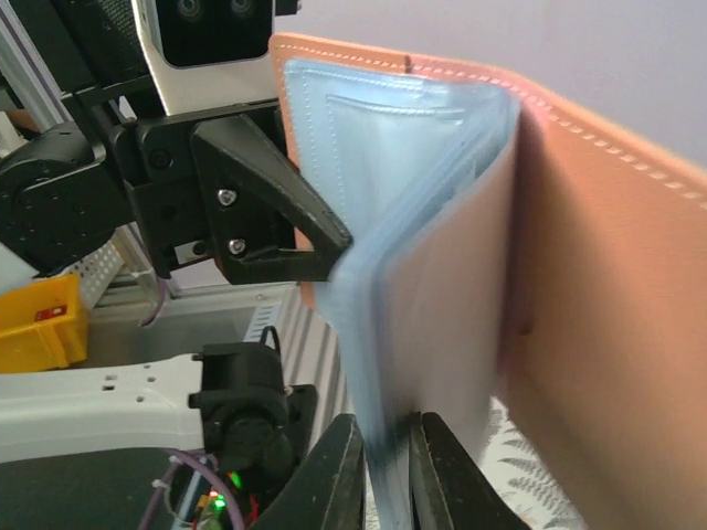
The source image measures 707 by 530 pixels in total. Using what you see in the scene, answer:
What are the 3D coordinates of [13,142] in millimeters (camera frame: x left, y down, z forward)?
(799, -288, 1166)

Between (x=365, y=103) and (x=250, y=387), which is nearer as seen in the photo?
(x=365, y=103)

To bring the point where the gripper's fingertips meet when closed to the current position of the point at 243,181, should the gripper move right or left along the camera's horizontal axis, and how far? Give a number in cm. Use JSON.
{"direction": "left", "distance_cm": 4.6}

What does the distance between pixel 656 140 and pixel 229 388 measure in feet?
1.754

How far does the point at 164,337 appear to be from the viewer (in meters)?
0.683

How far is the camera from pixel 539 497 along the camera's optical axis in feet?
1.278

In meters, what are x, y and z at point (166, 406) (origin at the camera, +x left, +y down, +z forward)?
(0.139, 0.106, 0.361)

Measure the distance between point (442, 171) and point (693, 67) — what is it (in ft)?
1.826

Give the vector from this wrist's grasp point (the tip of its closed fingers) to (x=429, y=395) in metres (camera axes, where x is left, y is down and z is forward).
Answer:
(-0.009, -0.006, 0.008)

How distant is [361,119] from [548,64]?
0.463 m

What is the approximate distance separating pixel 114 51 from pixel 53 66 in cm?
3.1

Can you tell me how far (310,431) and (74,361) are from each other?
15.08 inches

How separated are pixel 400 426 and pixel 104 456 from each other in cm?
55.5

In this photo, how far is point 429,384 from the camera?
0.334 feet

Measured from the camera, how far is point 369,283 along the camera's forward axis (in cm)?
7.6

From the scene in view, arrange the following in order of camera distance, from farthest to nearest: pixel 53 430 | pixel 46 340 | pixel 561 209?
pixel 46 340 → pixel 53 430 → pixel 561 209

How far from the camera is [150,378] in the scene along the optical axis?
14.92 inches

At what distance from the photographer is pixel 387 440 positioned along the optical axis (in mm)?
90

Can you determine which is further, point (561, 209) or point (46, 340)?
point (46, 340)

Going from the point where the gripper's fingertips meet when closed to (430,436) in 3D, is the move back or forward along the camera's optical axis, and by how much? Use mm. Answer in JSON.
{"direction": "back", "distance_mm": 17}

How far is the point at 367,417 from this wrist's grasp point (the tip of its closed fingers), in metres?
0.012

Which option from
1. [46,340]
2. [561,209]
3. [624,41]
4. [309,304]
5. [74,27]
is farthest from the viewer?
[46,340]

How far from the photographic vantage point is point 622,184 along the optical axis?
0.276 ft

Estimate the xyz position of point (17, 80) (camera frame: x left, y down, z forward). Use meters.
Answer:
(0.382, -0.211, 0.564)

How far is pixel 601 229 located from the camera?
0.302ft

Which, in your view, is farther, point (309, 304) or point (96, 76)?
point (96, 76)

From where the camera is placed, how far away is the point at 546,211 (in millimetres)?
104
